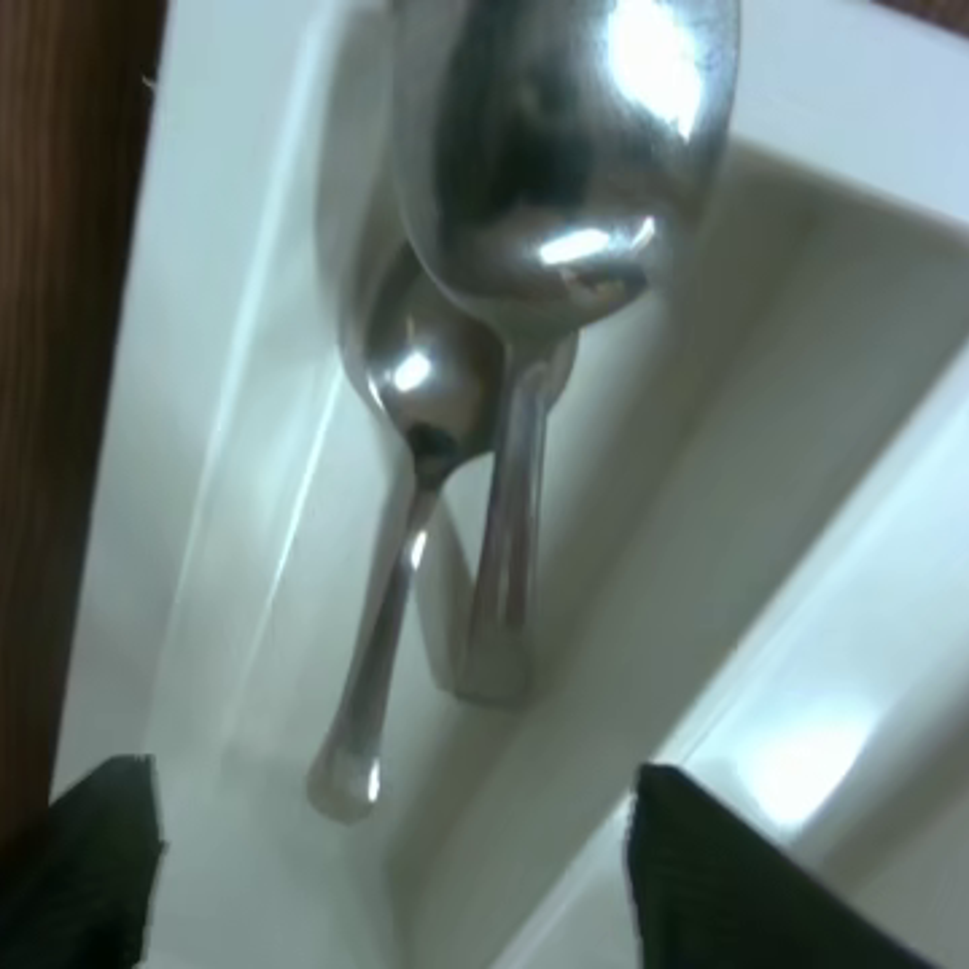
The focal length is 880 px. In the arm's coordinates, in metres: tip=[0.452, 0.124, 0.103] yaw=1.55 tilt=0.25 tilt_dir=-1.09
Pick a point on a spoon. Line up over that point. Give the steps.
Spoon: pixel (432, 351)
Going straight down, the gripper lands at: (492, 410)
Offset right in the image ≈ -0.012 m
Offset up in the image ≈ 0.013 m
Image right, in the arm's axes = (cos(yaw), sin(yaw)) = (cos(1.55), sin(1.55)) = (0.021, 1.000)
Image up, in the arm's axes = (-sin(yaw), cos(yaw)) = (-1.000, 0.021)
Move = offset right × image right + offset up × image up = -0.012 × (0.021, 1.000) + 0.013 × (-1.000, 0.021) = (-0.013, -0.012) m
New position = tip + move = (0.452, 0.124) + (-0.013, -0.012) = (0.439, 0.112) m
Length of the move = √((-0.013)² + (-0.012)²) = 0.018 m
Lined up before moving (within 0.02 m)? 0.018 < 0.02, so yes
